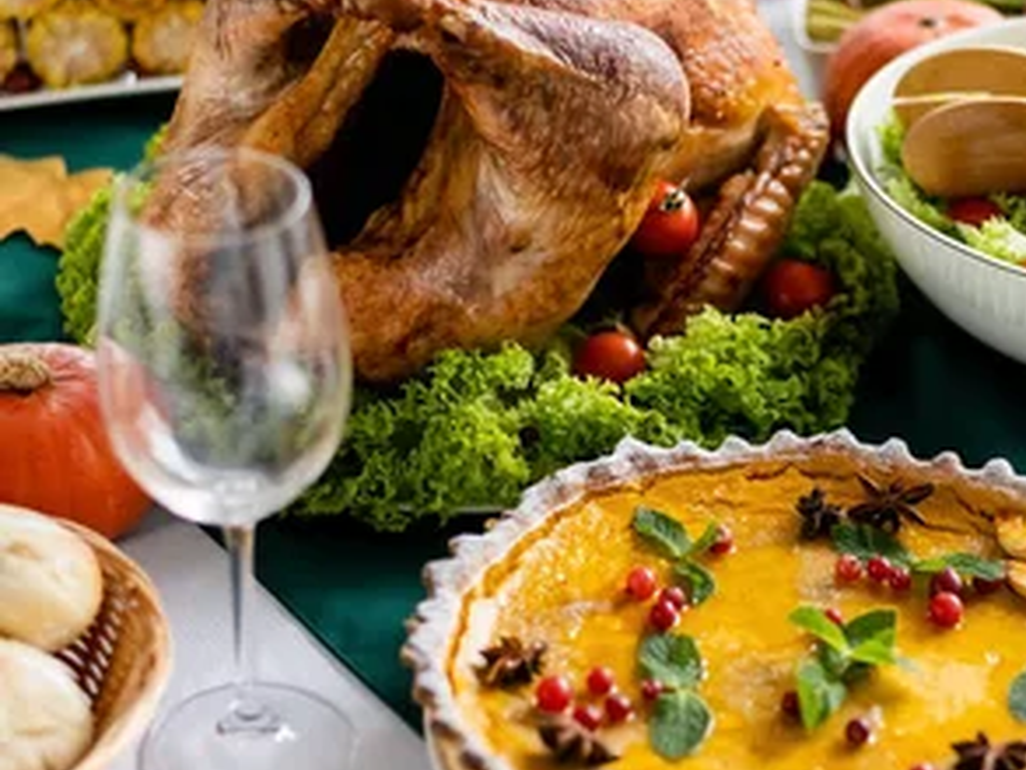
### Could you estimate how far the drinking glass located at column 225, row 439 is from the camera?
about 1.3 m

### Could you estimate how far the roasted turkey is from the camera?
about 1.6 m

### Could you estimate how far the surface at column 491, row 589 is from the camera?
about 1.5 m

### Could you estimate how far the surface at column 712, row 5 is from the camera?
about 1.7 m

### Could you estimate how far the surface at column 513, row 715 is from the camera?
about 1.4 m

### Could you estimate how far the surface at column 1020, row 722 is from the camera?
about 1.4 m

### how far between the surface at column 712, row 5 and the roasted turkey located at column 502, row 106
about 0.2 m

